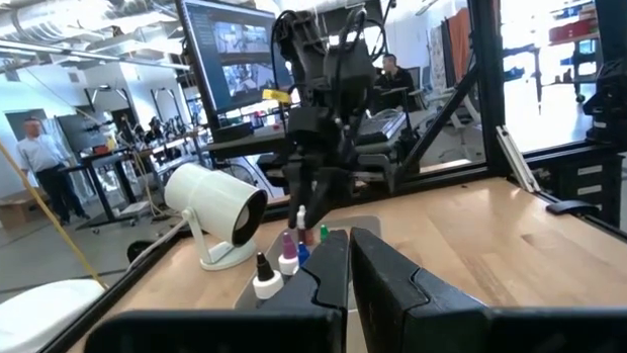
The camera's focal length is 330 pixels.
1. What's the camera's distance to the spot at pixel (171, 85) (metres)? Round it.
5.00
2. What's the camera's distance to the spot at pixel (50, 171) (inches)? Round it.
155
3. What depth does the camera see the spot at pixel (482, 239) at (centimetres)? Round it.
48
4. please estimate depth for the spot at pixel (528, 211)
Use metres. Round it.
0.53
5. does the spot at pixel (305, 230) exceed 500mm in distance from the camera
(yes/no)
no
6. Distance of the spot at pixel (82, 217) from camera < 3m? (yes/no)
no
